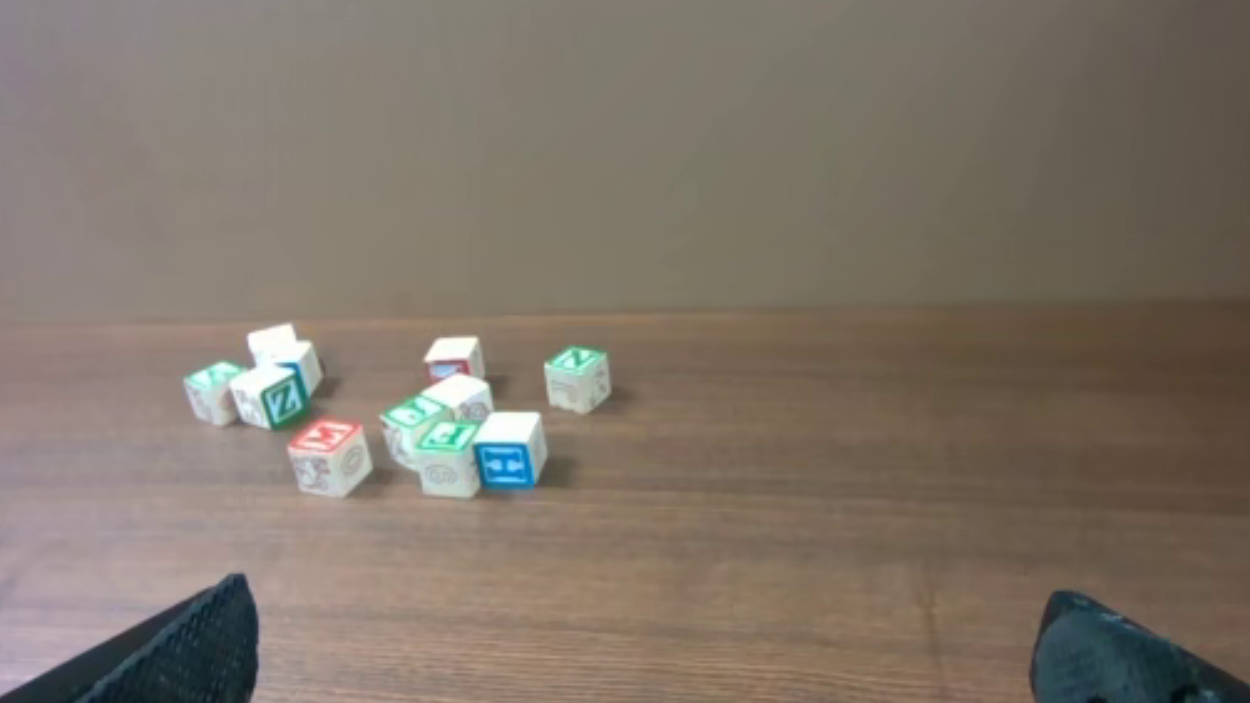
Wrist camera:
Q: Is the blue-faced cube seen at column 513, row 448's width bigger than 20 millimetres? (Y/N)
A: Y
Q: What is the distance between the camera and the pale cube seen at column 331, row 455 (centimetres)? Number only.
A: 43.5
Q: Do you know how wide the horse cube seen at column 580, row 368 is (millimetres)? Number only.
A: 39
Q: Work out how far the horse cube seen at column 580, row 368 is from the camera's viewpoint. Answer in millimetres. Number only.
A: 498
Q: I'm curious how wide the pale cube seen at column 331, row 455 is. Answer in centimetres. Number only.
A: 3.9
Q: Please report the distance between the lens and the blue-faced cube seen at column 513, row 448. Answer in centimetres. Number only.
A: 42.9
